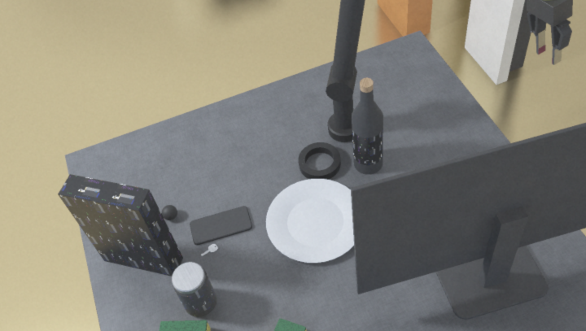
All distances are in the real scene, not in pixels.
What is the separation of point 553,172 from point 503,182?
0.10 metres

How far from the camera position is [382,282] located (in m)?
1.34

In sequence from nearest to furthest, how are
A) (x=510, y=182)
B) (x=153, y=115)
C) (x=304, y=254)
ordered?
(x=510, y=182), (x=304, y=254), (x=153, y=115)

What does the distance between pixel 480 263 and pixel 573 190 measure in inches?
12.09

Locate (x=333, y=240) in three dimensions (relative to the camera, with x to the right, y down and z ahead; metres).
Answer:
(0.097, 0.181, 1.550)

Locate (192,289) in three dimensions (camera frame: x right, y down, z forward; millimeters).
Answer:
(-214, 265, 1370)

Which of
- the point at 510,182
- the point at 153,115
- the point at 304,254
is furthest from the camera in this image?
the point at 153,115

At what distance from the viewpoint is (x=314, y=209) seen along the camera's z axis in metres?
1.61

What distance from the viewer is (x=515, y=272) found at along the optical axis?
144.2 centimetres

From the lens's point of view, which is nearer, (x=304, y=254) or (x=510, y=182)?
(x=510, y=182)

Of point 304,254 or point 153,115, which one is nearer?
point 304,254

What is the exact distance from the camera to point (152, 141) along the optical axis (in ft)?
5.94

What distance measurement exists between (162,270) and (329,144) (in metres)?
0.54

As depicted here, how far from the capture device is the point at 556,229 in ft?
4.45

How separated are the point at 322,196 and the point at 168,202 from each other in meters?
0.40

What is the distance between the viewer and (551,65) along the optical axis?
266.0 centimetres

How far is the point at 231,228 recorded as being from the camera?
5.240ft

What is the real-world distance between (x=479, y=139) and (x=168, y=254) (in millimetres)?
854

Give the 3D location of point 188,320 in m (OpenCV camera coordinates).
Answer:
(-0.231, 0.343, 1.424)

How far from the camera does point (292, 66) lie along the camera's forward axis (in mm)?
2820

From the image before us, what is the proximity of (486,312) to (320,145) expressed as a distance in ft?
1.96

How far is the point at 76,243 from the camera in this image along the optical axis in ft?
7.80
